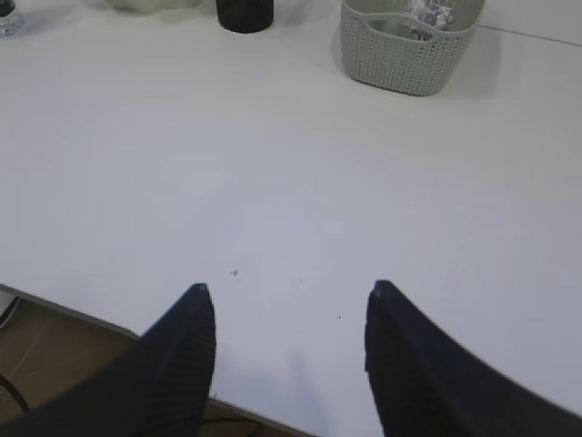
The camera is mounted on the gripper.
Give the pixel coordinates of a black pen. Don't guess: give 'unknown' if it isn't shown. unknown
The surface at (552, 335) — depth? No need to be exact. Roughly 354 mm.
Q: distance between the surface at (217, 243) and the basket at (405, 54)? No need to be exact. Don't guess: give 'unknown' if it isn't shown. Around 293 mm.
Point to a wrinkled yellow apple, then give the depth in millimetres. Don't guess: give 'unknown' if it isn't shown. unknown
